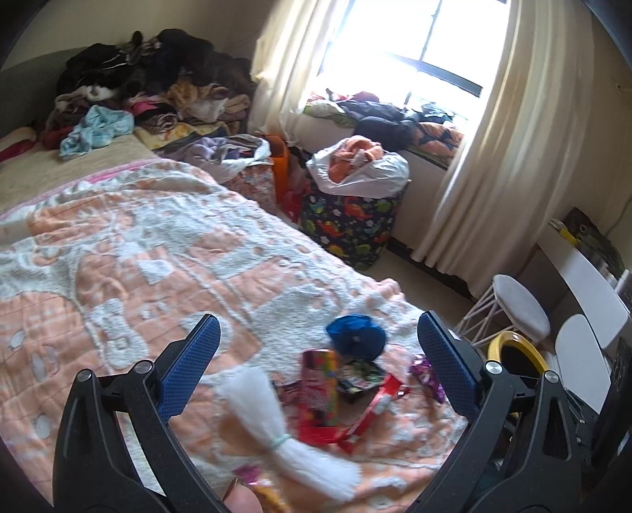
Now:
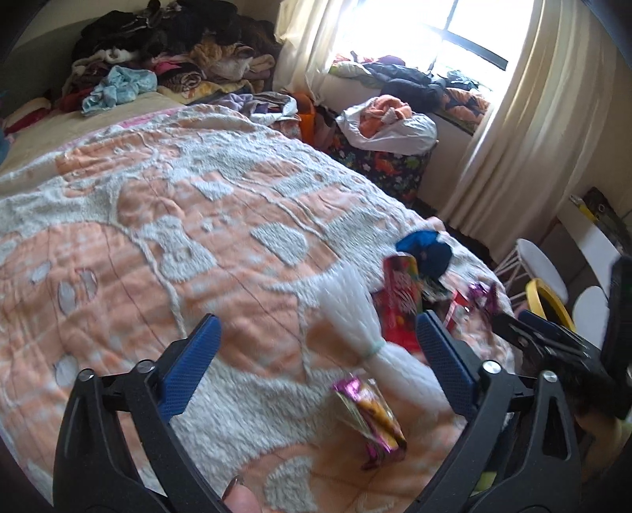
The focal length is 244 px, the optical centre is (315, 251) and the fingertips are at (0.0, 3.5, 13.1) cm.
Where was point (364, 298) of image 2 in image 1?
[267, 399]
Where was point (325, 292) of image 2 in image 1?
[230, 393]
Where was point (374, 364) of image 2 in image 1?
[275, 457]
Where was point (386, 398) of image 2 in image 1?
[285, 485]
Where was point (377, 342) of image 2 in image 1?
[278, 438]
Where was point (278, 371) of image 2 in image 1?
[194, 452]
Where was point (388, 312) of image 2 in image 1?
[300, 406]
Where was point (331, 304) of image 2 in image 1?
[235, 404]
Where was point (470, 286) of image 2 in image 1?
[414, 361]
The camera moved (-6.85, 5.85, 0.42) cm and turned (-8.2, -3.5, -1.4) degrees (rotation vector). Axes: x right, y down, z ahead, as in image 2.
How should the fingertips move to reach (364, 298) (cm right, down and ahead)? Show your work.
Same point in image 1: (267, 399)
Lens distortion: too large to triangulate
Depth by eye ≈ 18.1 cm
Right of the camera = (x - centre x) * depth / focal length = (364 - 315) * 18.1 / 244 = 3.6 cm
Down from the camera = (y - centre y) * depth / focal length = (298 - 251) * 18.1 / 244 = 3.5 cm
Offset = (right, down, depth) - fingertips = (3.6, 3.5, 18.1) - (0.0, 3.5, 13.1) = (3.6, 0.0, 5.0) cm
Between the fingers? no
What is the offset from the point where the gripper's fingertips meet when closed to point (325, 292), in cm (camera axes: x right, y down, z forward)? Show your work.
Same point in image 1: (230, 393)
Lens distortion: too large to triangulate
Depth by eye ≈ 17.8 cm
Right of the camera = (x - centre x) * depth / focal length = (325 - 315) * 17.8 / 244 = 0.7 cm
Down from the camera = (y - centre y) * depth / focal length = (292 - 251) * 17.8 / 244 = 3.0 cm
Offset = (right, down, depth) - fingertips = (0.7, 3.0, 17.8) - (0.0, 3.5, 13.1) = (0.7, -0.5, 4.7) cm
Between the fingers? no
